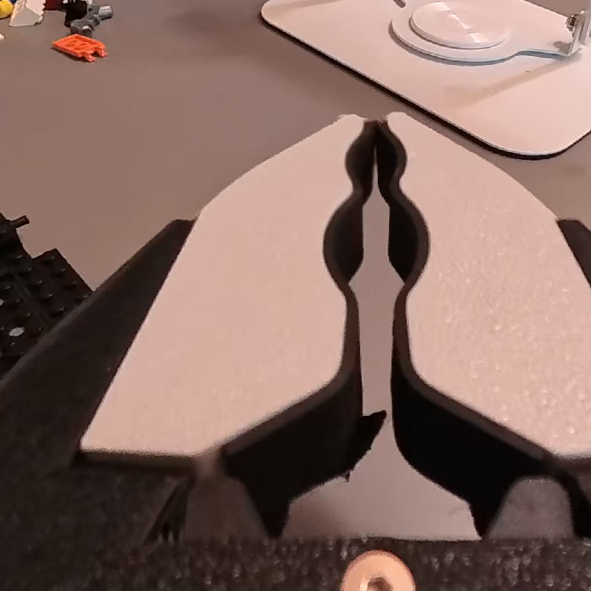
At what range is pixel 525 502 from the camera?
62 mm

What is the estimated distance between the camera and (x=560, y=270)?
0.083m

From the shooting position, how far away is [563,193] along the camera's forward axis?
10.21 inches

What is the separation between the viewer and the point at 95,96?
313 mm

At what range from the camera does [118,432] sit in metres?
0.073

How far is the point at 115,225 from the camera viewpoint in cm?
25.2

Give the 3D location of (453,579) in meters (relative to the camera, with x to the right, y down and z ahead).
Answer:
(0.014, 0.022, 0.055)

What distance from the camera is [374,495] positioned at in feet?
0.592

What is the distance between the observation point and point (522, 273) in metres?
0.084

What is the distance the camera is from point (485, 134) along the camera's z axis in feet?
0.932
